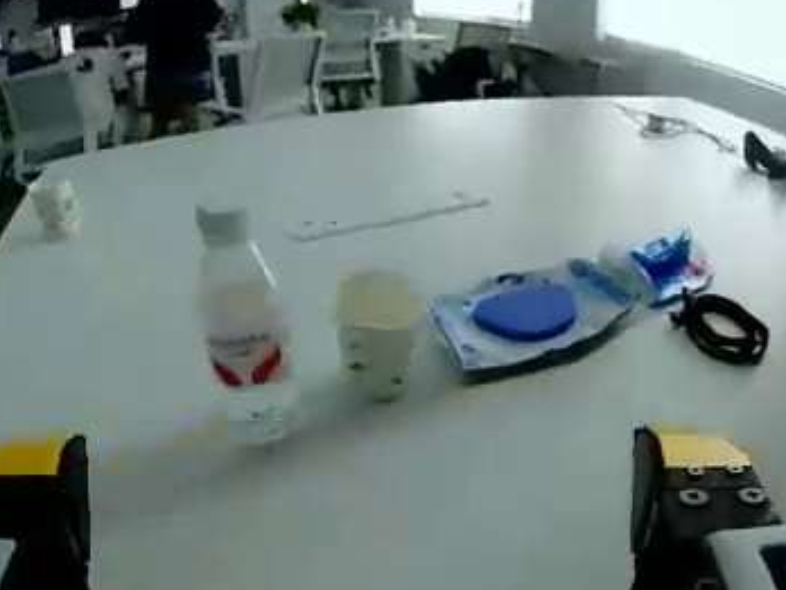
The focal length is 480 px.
If you walked around to the far side and faced the camera, would the cup be on your left or right relative to the blue disc? Right.
If you cut the photo vertically between the white bottle at [247, 333] and the cup, would the cup be on the right-hand piece? Yes.
If the camera were centred on the blue disc and should pan to centre the white bottle at [247, 333], which pan direction would be an error, left or right? Right.
